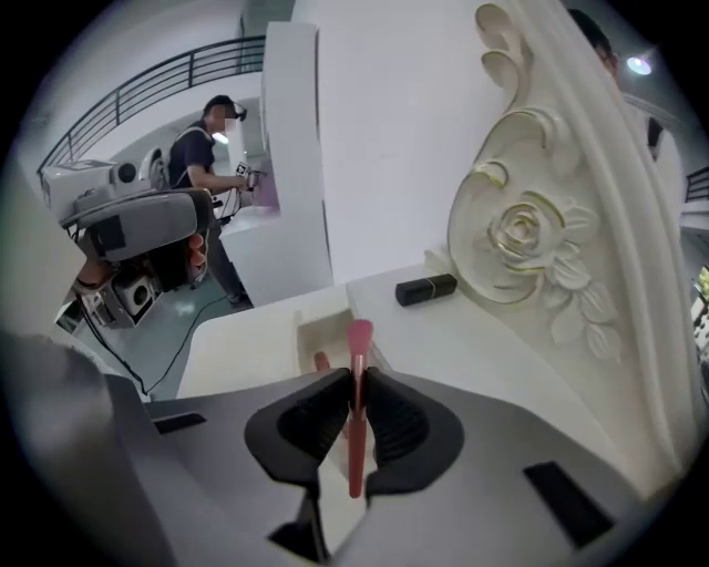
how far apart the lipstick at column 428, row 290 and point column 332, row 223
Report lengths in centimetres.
Roughly 79.8 centimetres in a straight line.
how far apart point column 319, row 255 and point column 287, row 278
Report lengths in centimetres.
Roughly 27.1 centimetres in a straight line.
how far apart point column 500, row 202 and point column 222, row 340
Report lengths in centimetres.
Roughly 43.9 centimetres in a straight line.
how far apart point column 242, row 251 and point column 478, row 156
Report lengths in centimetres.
Roughly 111.2 centimetres in a straight line.
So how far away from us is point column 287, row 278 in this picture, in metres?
Close to 1.091 metres.
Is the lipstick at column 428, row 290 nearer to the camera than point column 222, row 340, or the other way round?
The lipstick at column 428, row 290 is nearer the lens.
